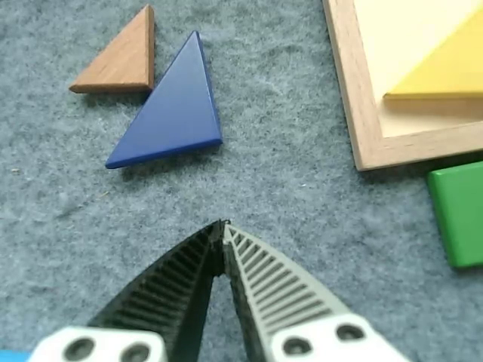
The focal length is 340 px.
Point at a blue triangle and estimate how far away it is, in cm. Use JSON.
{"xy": [175, 109], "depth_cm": 13.4}
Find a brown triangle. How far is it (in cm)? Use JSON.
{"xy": [122, 59], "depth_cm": 13.7}
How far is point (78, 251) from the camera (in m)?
0.143
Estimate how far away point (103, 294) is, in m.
0.141
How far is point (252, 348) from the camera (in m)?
0.084
